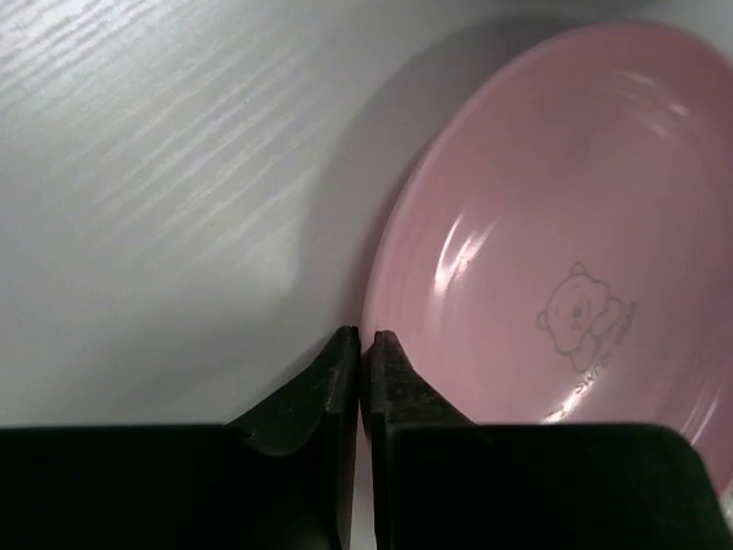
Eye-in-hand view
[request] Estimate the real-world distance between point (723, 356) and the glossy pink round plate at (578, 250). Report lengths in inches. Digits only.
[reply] 3.9
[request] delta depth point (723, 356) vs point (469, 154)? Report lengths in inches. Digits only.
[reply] 2.2
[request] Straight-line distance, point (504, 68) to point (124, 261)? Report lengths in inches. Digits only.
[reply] 4.8
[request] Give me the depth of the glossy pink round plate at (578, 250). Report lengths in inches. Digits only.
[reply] 7.0
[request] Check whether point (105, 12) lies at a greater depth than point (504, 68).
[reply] No
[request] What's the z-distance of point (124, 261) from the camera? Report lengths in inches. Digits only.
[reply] 5.0
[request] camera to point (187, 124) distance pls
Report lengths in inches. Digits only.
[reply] 5.1
